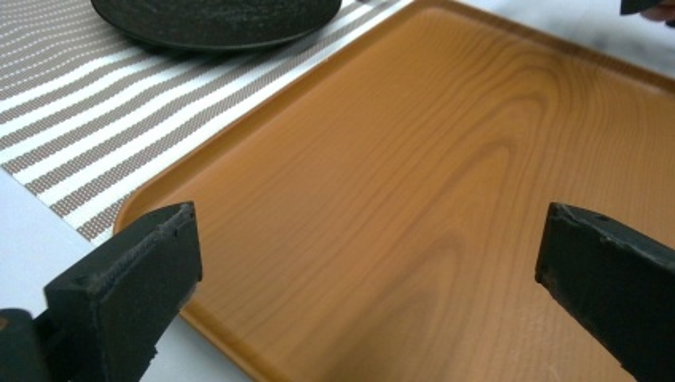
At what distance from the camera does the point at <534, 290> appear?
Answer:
170 millimeters, roughly.
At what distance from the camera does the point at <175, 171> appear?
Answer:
186 millimeters, roughly.
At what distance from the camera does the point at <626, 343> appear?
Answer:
67 millimeters, roughly.
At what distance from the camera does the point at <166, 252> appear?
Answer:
74 millimeters, roughly.
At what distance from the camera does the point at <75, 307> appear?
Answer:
54 millimeters, roughly.
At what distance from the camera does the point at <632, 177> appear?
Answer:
229 millimeters, roughly.
